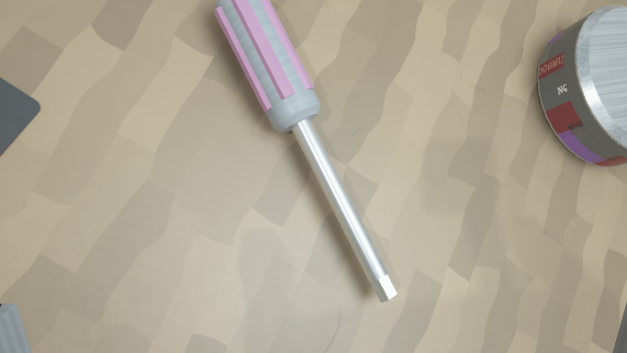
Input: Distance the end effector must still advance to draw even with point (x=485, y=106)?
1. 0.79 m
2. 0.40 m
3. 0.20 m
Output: 3
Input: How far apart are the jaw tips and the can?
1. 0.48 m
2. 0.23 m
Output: 2
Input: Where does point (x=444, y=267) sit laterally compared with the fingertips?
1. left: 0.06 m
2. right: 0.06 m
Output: 2
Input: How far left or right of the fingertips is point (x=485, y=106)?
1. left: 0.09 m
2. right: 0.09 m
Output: 2
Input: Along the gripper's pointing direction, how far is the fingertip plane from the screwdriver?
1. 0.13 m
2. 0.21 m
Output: 1
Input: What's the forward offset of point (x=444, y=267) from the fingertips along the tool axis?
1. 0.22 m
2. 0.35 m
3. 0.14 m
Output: 3
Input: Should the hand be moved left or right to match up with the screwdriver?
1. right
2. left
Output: 2
